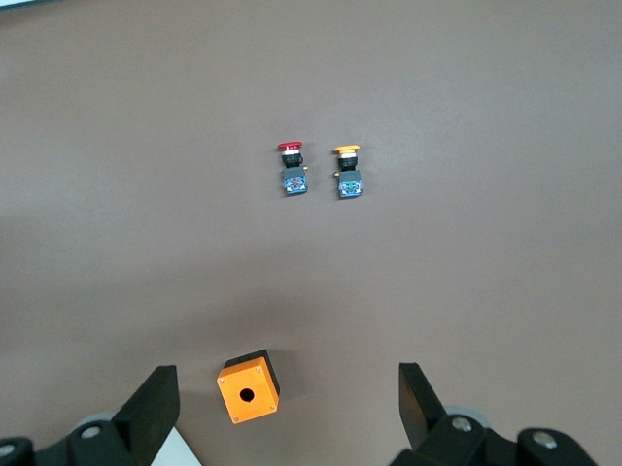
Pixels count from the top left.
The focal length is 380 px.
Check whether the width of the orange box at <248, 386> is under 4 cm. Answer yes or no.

no

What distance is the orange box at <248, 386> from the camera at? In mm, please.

approximately 567 mm

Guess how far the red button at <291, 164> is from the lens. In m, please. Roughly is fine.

approximately 0.57 m

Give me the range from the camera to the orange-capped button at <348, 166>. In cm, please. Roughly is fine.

approximately 57 cm

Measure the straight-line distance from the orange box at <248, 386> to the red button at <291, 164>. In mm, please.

approximately 343 mm

